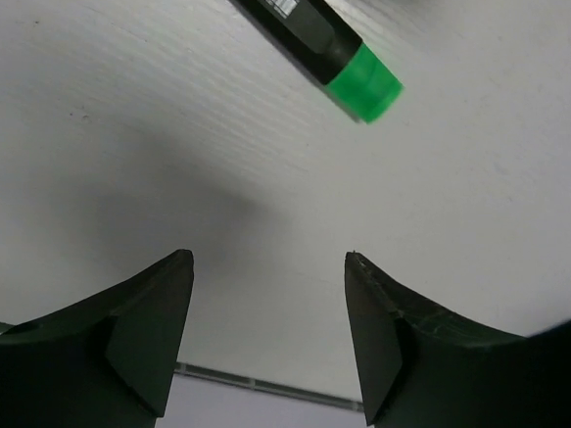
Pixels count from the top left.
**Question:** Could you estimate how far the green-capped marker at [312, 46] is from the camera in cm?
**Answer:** 17.4 centimetres

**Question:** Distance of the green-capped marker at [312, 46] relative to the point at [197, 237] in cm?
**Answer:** 11.8 centimetres

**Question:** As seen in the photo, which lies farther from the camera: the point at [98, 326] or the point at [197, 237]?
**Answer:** the point at [197, 237]

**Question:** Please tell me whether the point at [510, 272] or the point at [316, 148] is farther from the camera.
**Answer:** the point at [510, 272]

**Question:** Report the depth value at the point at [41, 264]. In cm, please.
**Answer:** 20.7 centimetres

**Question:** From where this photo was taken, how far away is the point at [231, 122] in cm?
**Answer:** 19.6 centimetres

